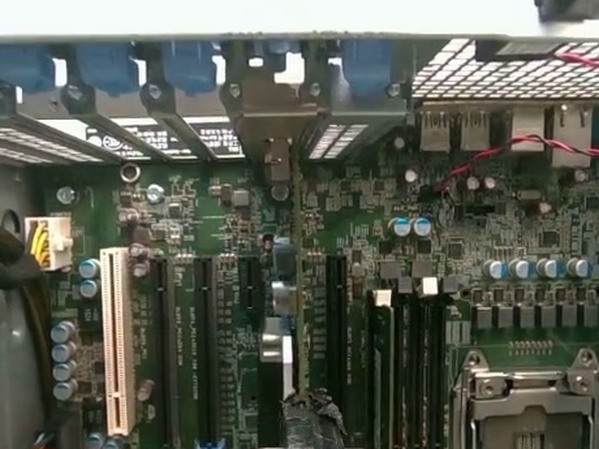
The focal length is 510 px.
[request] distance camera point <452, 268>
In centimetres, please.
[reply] 24.7 centimetres
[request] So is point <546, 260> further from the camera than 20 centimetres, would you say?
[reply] yes
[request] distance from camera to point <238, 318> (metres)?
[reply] 0.241 metres
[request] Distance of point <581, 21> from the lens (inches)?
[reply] 3.8 inches
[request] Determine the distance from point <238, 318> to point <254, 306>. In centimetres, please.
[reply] 1.1 centimetres
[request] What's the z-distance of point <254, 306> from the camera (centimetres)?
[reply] 23.7 centimetres
